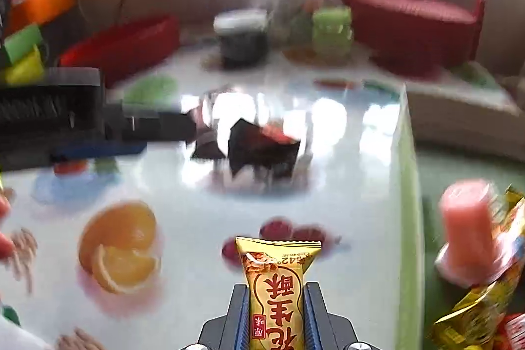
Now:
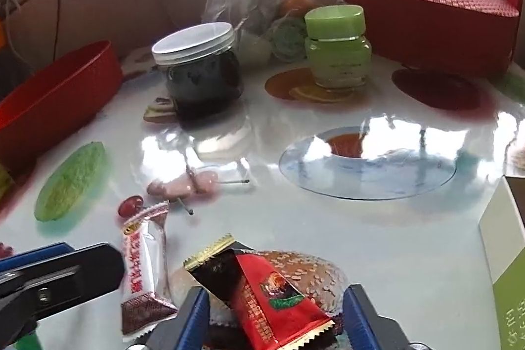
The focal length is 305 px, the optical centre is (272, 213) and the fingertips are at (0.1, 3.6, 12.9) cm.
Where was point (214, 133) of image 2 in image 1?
[246, 76]
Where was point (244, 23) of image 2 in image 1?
[274, 13]
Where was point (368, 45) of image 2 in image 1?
[351, 33]
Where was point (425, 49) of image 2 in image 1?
[395, 41]
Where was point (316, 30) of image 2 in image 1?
[319, 23]
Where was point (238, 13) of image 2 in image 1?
[270, 6]
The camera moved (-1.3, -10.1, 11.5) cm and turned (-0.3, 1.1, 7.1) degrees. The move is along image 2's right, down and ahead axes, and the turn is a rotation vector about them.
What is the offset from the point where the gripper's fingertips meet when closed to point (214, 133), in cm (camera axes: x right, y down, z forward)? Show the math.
Same point in image 1: (246, 76)
Lens distortion: too large to triangulate
Estimated depth ≈ 21.8 cm
Right of the camera ≈ -4.3 cm
Down from the camera ≈ -6.0 cm
From the fingertips = (right, down, depth) - fingertips = (-4.3, -6.0, 21.8) - (0.1, 3.6, 12.9) = (-4.4, -9.6, 8.9) cm
If I closed now, would that point be between the fingertips? no
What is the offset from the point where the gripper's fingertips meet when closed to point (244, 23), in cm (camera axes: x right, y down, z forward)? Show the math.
Same point in image 1: (274, 13)
Lens distortion: too large to triangulate
Estimated depth ≈ 25.5 cm
Right of the camera ≈ -2.8 cm
Down from the camera ≈ -18.6 cm
From the fingertips = (right, down, depth) - fingertips = (-2.8, -18.6, 25.5) - (0.1, 3.6, 12.9) = (-2.9, -22.2, 12.6) cm
If I closed now, would that point be between the fingertips? no
